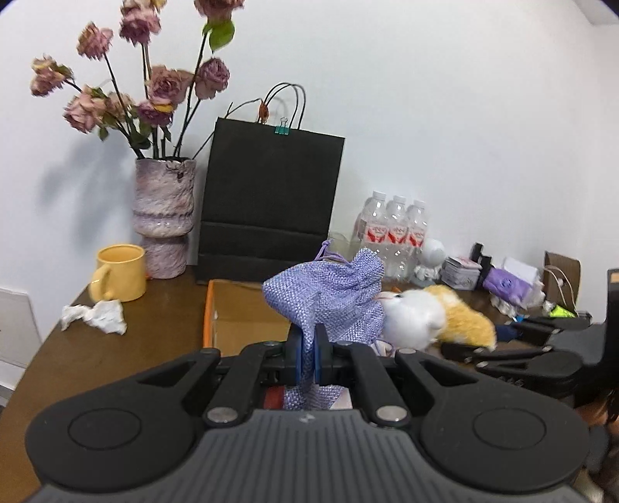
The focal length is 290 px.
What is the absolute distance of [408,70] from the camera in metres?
0.610

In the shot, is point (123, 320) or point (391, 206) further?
point (391, 206)

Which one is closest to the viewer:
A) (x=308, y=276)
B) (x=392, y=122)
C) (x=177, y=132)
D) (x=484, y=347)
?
(x=308, y=276)

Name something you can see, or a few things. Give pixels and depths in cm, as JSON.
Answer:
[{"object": "black paper bag", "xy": [271, 201], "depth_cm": 54.8}, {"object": "orange cardboard box", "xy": [232, 310], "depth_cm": 45.1}, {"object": "lilac drawstring pouch", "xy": [329, 298], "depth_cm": 14.7}, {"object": "yellow mug", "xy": [120, 279], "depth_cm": 41.7}]

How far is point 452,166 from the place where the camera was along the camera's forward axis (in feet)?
2.423

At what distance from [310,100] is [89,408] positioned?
0.682m

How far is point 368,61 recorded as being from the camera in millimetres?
582

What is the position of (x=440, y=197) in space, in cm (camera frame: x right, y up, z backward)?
(38.3, 17.9, -76.4)

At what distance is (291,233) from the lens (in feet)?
1.884

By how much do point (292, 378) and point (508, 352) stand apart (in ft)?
0.638

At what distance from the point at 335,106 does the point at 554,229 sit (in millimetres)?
1155

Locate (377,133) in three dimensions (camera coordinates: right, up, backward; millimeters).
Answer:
(174, 314, -659)

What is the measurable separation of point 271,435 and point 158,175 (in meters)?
0.521

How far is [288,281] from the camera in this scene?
0.455 ft

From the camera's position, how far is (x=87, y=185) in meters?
0.528

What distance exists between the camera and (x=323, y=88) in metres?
0.590

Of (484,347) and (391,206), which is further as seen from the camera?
(391,206)

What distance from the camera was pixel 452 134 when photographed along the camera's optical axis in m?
0.703
